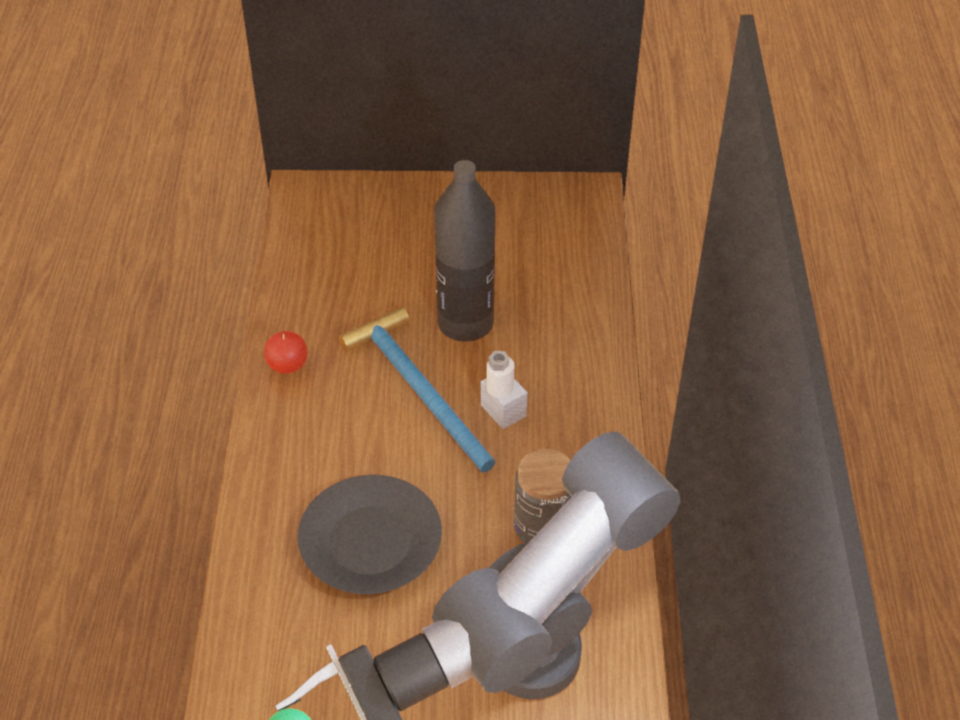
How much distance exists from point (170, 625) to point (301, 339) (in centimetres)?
98.4

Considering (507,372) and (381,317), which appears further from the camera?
(381,317)

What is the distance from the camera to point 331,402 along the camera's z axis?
208.8 centimetres

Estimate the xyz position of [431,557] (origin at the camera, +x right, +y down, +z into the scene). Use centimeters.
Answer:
(-6.4, 26.3, 188.3)

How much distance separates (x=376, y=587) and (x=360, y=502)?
14.8 cm

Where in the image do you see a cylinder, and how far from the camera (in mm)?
(500, 380), 1993 mm

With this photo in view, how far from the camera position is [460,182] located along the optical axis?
196.8cm

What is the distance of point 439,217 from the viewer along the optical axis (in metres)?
2.007

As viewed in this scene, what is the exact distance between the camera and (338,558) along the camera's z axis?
6.238ft

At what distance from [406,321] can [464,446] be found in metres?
0.265

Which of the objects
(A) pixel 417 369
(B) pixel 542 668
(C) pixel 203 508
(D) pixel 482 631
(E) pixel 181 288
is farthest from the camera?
(E) pixel 181 288

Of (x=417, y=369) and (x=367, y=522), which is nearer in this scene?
(x=367, y=522)

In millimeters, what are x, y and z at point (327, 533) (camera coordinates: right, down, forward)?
(-207, 236, 1926)

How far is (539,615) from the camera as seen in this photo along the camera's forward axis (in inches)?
62.60

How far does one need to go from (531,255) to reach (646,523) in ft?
2.509

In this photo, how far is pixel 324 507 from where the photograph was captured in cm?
194.4

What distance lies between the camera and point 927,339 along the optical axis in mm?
3353

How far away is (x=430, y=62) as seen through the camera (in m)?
2.263
